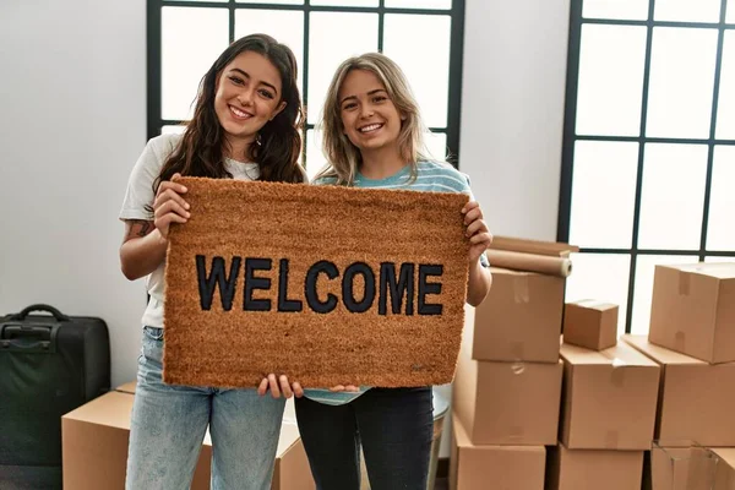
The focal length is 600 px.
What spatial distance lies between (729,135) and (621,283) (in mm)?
723

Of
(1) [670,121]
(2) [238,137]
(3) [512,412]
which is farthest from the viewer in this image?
(1) [670,121]

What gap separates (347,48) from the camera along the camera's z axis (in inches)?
90.7

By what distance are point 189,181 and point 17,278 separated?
63.3 inches

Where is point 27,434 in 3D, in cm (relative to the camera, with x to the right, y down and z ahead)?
(-122, 68, 216)

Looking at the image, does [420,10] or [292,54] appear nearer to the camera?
[292,54]

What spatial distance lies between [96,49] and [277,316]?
5.25ft

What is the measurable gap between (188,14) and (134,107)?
15.9 inches

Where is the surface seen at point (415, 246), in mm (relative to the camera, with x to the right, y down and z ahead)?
(95, 4, 1172)

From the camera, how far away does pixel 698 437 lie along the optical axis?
1.99m

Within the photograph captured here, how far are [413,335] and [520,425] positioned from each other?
1022mm

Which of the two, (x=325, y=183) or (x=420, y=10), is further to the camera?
(x=420, y=10)

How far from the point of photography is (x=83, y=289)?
231 centimetres

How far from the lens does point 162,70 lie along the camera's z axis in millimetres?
2264

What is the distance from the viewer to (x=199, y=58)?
7.51 feet

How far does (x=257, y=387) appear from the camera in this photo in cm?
115

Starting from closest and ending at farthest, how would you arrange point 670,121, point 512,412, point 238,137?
1. point 238,137
2. point 512,412
3. point 670,121

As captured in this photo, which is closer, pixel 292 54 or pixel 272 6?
pixel 292 54

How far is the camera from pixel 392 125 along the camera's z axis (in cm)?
128

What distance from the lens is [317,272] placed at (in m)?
1.14

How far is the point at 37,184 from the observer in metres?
2.26

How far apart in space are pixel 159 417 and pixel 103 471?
0.94 m

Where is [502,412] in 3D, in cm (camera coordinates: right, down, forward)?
(45, 56, 200)
